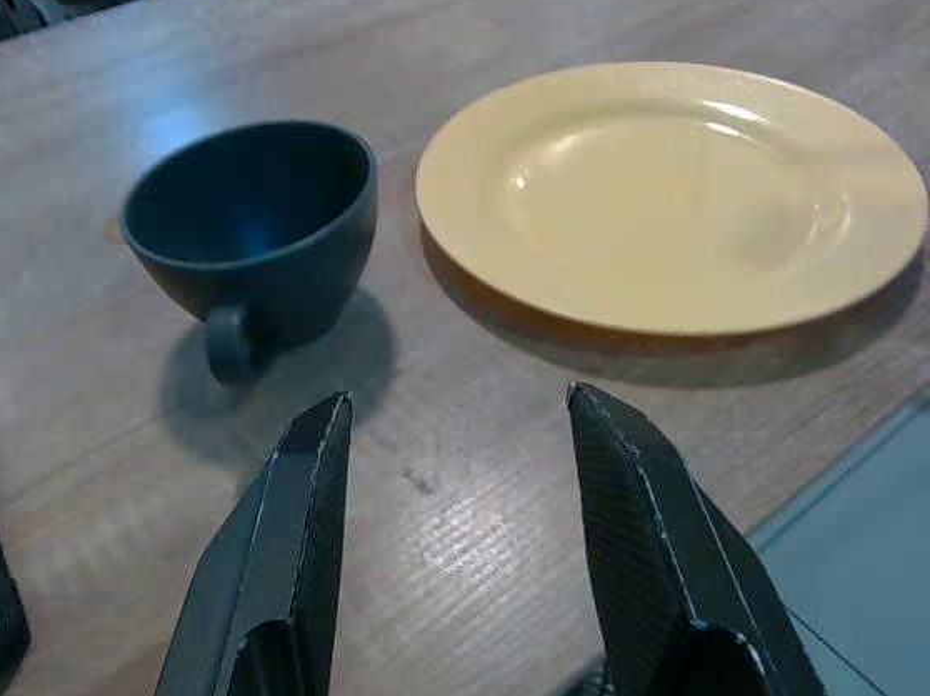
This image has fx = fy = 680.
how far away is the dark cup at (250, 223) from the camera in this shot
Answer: The depth is 28.9 cm.
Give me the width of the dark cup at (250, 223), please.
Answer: Maybe 8.7 cm.
